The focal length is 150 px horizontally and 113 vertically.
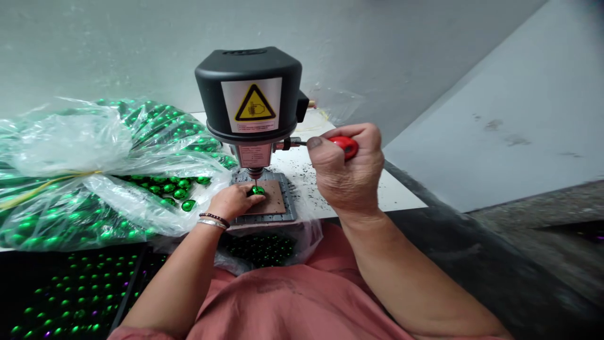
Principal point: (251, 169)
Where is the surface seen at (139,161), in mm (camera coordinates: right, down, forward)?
(-262, -26, 344)

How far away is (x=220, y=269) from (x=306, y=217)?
0.303 m

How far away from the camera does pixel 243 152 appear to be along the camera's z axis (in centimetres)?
17.8

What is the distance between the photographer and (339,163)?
0.393ft

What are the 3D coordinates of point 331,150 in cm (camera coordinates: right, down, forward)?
(6.5, -2.1, 11.9)

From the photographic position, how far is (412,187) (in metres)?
1.122

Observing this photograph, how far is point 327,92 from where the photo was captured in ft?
2.208

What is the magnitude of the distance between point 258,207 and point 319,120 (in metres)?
0.596

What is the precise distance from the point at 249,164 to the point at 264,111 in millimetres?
107

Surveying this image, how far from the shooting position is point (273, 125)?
12.0 cm

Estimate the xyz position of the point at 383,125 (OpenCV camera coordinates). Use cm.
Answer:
(93.4, -41.4, 104.5)

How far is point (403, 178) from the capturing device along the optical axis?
1221 mm

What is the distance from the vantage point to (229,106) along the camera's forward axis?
0.348 ft

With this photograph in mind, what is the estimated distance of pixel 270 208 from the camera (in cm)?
32.3

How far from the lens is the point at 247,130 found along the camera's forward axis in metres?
0.119
